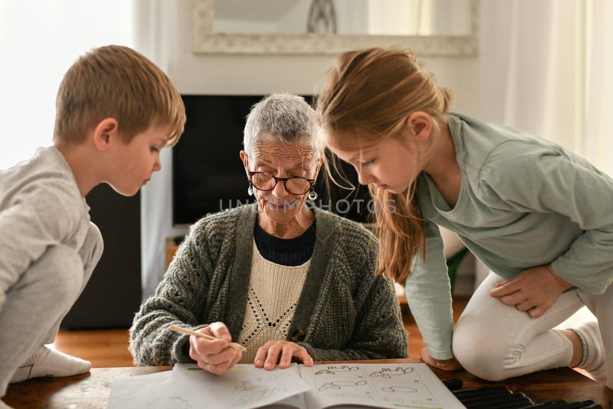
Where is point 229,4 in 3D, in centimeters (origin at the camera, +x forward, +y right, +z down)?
(346, -48, -124)

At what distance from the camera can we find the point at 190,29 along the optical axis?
11.4 ft

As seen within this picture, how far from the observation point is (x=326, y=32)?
3.54 metres

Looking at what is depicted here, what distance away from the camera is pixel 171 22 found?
346 cm

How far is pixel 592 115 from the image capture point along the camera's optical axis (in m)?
2.63

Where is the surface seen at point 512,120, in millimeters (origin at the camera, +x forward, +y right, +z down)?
(3316, 1228, -503)

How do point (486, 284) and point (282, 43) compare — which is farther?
point (282, 43)

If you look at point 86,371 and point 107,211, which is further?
point 107,211

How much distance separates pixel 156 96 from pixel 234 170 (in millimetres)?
2559

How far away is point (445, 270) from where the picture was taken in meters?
1.22

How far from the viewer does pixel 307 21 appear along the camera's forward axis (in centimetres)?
352

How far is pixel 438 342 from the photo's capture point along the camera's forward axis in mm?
1121

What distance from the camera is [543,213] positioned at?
3.65ft

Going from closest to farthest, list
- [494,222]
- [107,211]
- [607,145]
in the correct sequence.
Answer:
1. [494,222]
2. [607,145]
3. [107,211]

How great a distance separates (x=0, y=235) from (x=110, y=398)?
32 centimetres

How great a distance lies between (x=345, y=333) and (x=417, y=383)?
360 millimetres

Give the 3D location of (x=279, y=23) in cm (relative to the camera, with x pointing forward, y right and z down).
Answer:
(351, -17, -114)

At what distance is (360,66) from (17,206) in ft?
1.93

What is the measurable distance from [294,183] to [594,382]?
0.73 m

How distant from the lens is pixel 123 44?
345 centimetres

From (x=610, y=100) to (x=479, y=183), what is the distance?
6.20 feet

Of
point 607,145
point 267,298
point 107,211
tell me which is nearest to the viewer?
point 267,298

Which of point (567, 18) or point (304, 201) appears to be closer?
point (304, 201)
